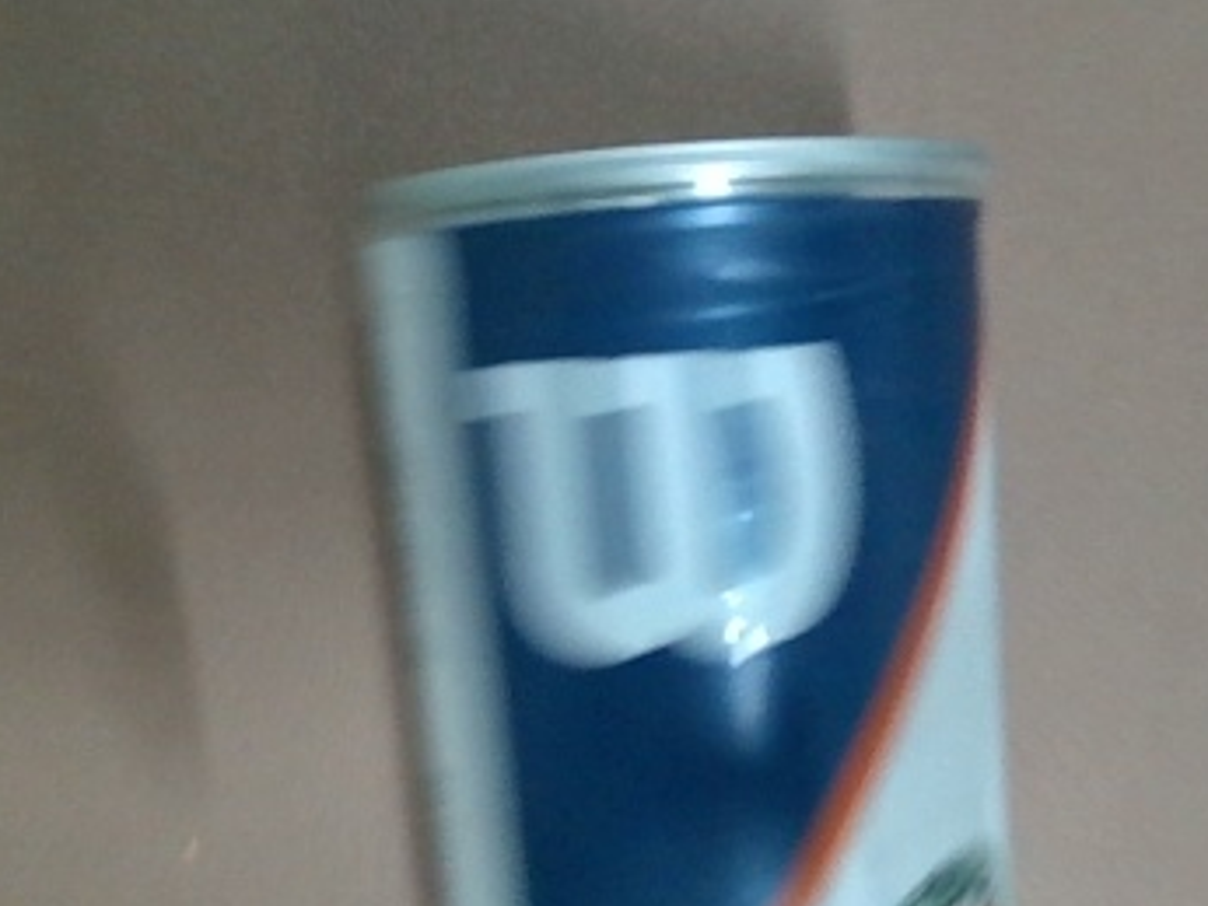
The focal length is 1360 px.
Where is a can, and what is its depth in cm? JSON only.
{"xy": [684, 369], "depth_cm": 14.5}
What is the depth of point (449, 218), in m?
0.147
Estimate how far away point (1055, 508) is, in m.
0.217
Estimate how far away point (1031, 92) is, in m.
0.207
